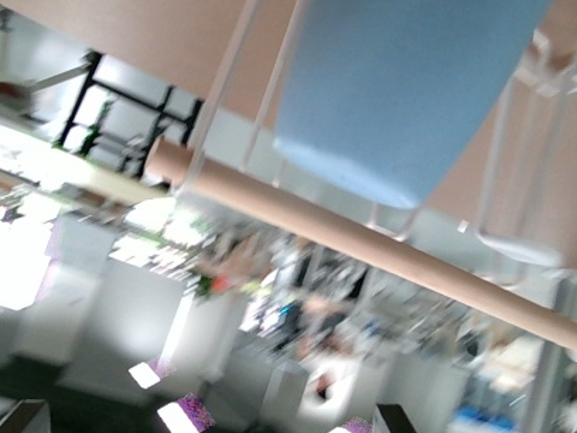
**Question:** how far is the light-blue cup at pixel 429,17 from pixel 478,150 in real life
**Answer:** 398mm

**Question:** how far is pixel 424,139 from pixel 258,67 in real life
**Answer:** 373mm

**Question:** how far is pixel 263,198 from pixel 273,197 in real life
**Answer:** 4mm

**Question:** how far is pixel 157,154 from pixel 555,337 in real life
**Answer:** 206mm

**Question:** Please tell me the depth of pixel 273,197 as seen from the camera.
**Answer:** 206mm

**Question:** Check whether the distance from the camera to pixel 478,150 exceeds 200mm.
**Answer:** yes

